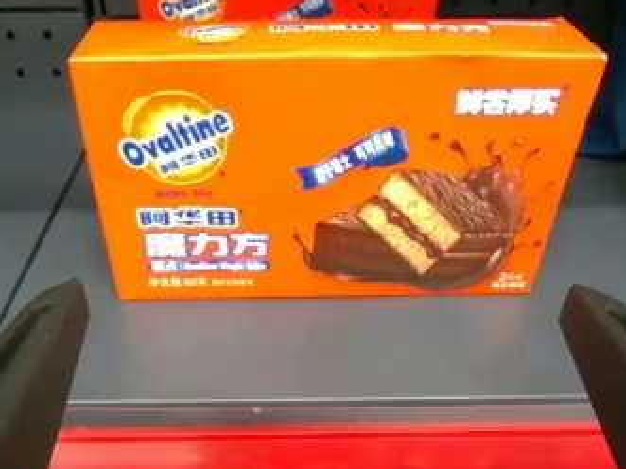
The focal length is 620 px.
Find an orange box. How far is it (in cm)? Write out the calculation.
Location: (331, 159)
Edges: (90, 161), (572, 157)
Apparent span = √((572 − 90)² + (161 − 157)²) = 482 px
Actual span ≈ 18.3 cm
Distance = focal length × actual span ÷ apparent span = 620 × 18.3 ÷ 482 = 23.5 cm
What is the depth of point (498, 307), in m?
0.272
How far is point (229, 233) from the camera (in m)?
0.253
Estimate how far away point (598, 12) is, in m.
0.426
